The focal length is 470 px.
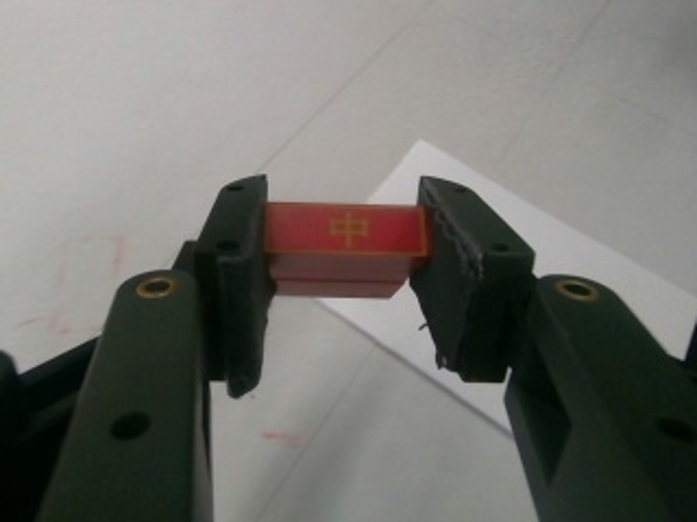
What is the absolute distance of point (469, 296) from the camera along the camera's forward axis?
86 mm

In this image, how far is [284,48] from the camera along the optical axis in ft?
0.887

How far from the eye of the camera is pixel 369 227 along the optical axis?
0.104 m

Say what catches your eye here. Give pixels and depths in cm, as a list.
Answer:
- red block (345, 249): 10.2 cm

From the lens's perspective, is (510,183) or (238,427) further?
(510,183)

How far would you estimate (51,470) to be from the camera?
0.203ft

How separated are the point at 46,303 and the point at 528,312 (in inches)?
7.19

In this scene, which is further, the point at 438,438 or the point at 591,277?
the point at 591,277

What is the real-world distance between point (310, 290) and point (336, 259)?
0.061ft

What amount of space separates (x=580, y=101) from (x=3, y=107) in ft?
1.027

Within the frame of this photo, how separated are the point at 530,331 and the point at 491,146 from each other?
0.193m

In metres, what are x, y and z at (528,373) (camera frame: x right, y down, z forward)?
(0.030, 0.019, 0.081)

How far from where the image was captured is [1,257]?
188mm

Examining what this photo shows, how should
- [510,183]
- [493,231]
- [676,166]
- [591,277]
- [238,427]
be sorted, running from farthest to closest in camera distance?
1. [676,166]
2. [510,183]
3. [591,277]
4. [238,427]
5. [493,231]

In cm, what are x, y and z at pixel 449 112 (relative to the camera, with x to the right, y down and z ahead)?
(5.5, -8.1, 26.3)

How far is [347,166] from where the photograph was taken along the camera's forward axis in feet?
0.772

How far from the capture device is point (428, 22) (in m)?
0.298

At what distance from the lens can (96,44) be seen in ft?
0.834
